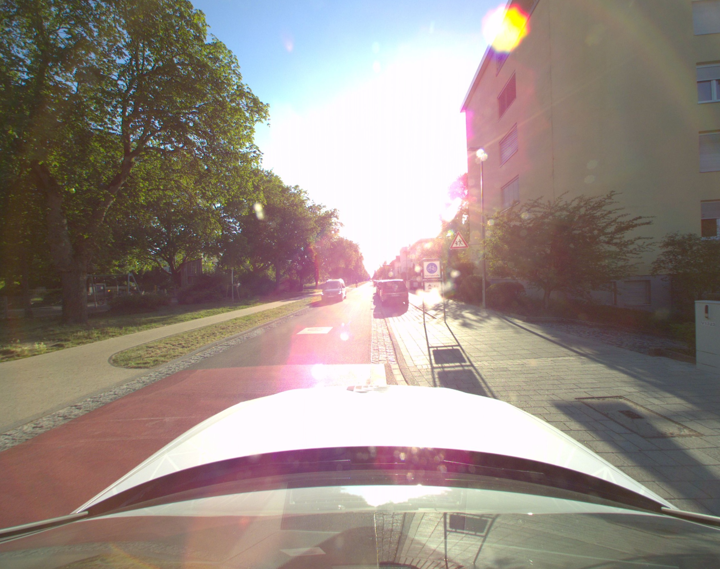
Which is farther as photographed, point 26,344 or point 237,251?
point 237,251

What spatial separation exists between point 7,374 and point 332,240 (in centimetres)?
4030

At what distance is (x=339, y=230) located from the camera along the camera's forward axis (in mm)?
43851

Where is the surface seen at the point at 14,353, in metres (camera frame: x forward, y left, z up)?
(6.44, 8.38, -1.66)

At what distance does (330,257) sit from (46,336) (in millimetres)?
38265

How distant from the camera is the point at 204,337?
841cm

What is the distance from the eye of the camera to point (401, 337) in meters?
7.41

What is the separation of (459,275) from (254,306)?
617 inches

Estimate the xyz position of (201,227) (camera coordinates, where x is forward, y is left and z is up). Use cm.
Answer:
(1345, 815, 273)

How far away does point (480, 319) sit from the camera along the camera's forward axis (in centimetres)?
932

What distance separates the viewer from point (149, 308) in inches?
577

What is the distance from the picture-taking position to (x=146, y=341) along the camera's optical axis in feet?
25.2

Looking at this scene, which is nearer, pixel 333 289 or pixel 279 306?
pixel 279 306

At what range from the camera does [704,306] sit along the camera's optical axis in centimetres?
386

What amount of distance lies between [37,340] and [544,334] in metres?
13.3

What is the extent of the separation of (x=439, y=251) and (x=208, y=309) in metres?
17.9

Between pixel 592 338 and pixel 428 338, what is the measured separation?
363cm

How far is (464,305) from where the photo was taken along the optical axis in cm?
1347

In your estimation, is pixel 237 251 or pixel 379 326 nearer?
pixel 379 326

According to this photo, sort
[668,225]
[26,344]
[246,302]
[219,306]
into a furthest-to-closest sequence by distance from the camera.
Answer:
[246,302]
[219,306]
[668,225]
[26,344]

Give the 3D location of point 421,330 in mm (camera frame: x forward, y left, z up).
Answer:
(8390, -1759, -1457)

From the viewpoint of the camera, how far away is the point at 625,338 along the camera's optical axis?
604cm

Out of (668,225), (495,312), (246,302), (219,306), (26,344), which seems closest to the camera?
(26,344)
